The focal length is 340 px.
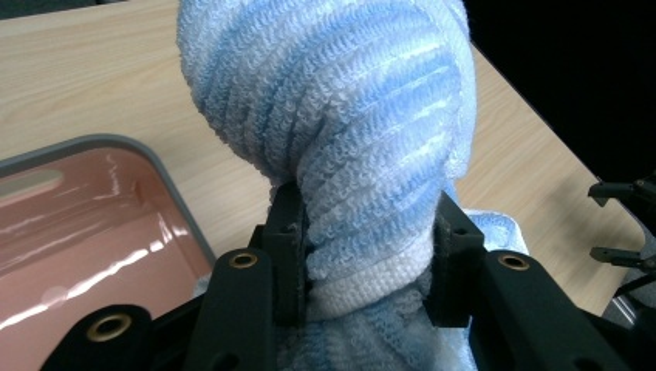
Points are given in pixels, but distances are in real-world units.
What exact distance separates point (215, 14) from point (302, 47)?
2.3 cm

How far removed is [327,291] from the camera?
0.075 meters

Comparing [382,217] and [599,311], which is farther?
[599,311]

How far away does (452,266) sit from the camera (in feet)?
0.244

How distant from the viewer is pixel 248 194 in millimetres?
326

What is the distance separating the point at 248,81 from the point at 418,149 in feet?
0.135

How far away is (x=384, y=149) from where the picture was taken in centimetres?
7.1

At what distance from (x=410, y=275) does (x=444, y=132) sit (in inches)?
1.31

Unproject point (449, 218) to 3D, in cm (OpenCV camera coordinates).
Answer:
(2.9, 0.8, 8.0)

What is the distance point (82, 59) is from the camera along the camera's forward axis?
33.3 centimetres

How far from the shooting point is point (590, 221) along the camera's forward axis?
0.458 meters

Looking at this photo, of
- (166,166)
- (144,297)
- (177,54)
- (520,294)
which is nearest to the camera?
(520,294)

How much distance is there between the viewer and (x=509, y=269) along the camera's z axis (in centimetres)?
6.8

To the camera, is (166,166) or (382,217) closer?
(382,217)

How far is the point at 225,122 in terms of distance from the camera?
0.085m

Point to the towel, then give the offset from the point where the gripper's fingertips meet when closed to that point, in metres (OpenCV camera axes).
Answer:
(341, 108), offset (-0.007, -0.024, -0.043)

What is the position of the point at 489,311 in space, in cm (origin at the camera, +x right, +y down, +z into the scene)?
(3.2, 2.5, 6.6)

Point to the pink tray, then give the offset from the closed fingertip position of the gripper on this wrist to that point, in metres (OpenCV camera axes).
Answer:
(85, 224), offset (-0.204, 0.024, 0.154)

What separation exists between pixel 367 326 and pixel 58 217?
0.278 meters
